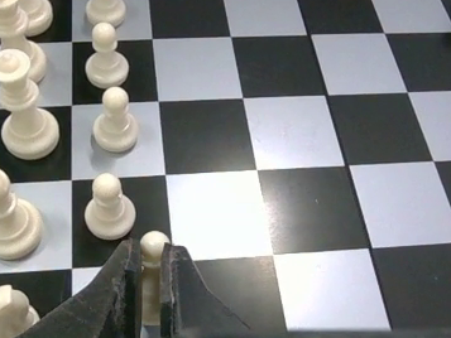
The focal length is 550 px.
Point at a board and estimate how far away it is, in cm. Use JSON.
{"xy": [341, 177], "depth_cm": 19.0}
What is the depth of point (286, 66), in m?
0.21
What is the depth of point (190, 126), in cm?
19.7
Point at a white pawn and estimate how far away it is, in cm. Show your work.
Location: (111, 211)
Opposite edges: (88, 201), (135, 214)
Size in pixels = √((135 − 88)² + (214 − 201)²) = 49 px
True size ≈ 1.6 cm
Depth = focal length × true size ÷ size in pixels = 550 × 1.6 ÷ 49 = 18.0 cm
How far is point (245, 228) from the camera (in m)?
0.18
